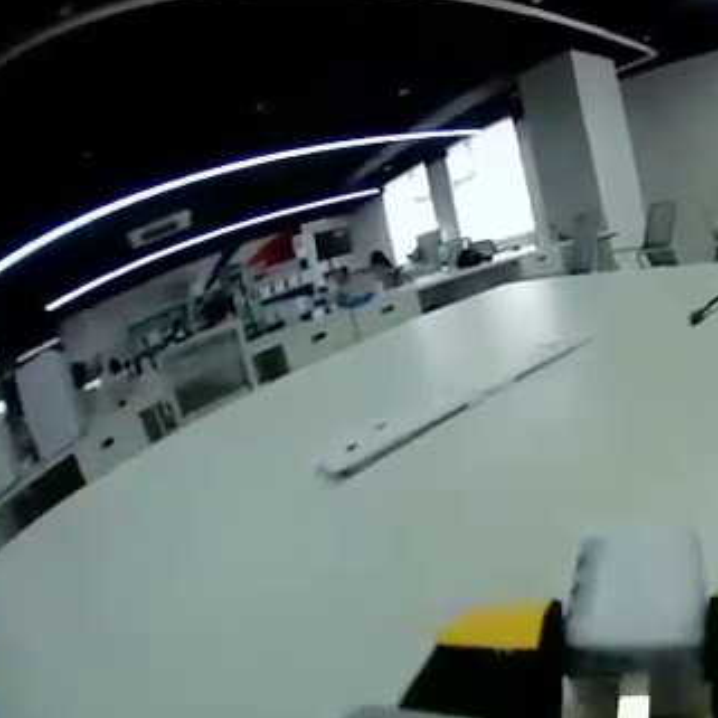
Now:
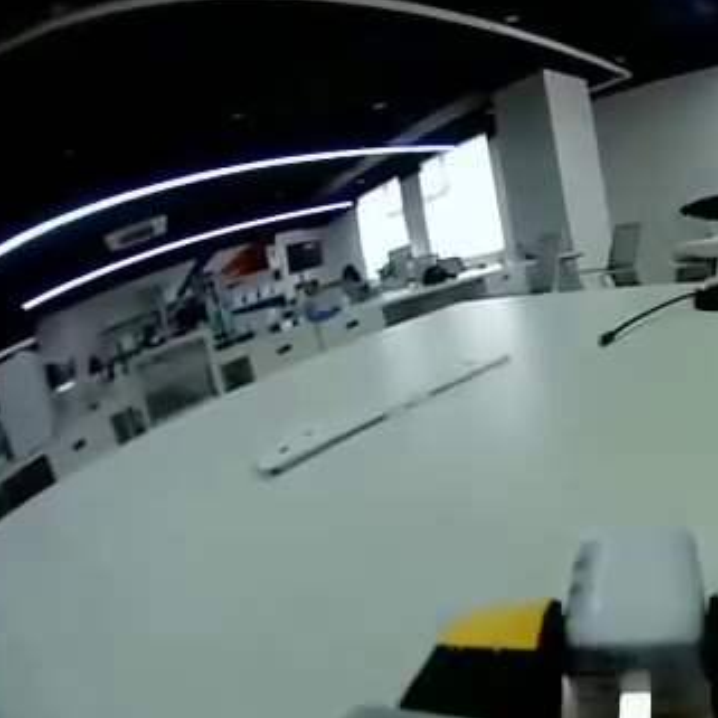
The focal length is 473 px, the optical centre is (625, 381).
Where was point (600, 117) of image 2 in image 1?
[629, 97]
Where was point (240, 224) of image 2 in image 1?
[265, 216]
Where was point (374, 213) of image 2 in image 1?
[401, 199]
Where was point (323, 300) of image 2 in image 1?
[355, 287]
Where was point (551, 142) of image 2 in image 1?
[581, 123]
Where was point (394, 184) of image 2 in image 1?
[421, 169]
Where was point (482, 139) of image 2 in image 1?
[508, 122]
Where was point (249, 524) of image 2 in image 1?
[324, 541]
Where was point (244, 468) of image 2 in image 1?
[307, 470]
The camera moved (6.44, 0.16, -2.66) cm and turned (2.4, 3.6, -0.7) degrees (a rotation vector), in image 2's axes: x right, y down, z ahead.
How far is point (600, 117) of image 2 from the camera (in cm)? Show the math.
Same point in image 1: (629, 97)
Lens distortion: too large to triangulate
Depth ≈ 488.2 cm
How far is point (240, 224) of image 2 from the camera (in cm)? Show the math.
Same point in image 1: (265, 216)
Lens distortion: too large to triangulate
Depth ≈ 466.6 cm
